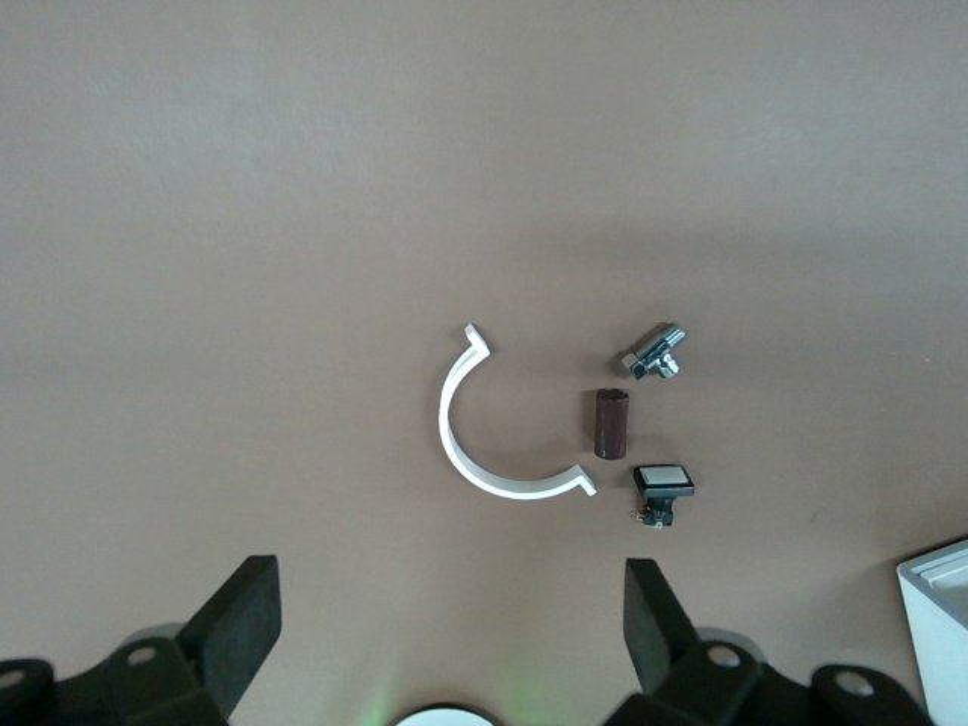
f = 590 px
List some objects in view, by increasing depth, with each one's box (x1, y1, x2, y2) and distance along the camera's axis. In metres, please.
white curved plastic hook: [439, 325, 596, 501], 0.514 m
silver metal connector: [622, 324, 687, 380], 0.521 m
dark brown cylinder: [594, 389, 629, 460], 0.530 m
black electronic component: [634, 464, 694, 529], 0.551 m

